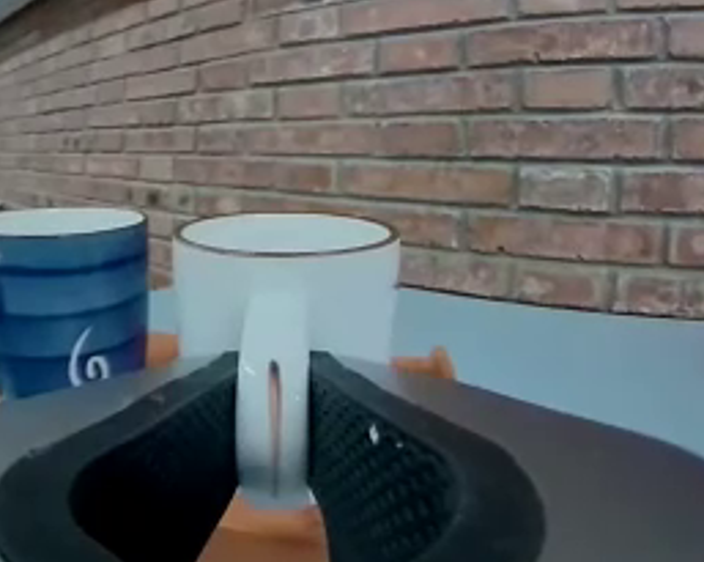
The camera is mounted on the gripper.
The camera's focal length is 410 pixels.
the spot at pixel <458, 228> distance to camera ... 53.8 cm
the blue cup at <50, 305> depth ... 12.1 cm
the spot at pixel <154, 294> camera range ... 51.2 cm
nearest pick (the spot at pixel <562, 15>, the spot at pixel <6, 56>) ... the spot at pixel <562, 15>
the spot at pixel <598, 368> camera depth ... 37.7 cm
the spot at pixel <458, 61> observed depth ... 47.8 cm
